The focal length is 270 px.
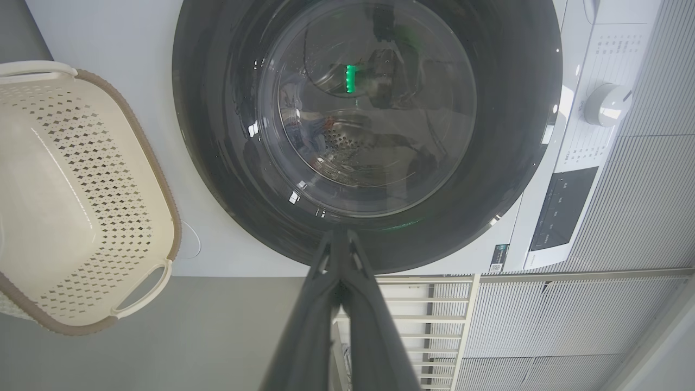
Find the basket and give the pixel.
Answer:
[157,179]

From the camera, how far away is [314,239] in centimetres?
40.5

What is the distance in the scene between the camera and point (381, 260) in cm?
39.5

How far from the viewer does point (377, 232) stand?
40.4 cm

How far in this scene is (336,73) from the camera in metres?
0.336

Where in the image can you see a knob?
(605, 103)

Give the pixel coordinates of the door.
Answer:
(369,119)
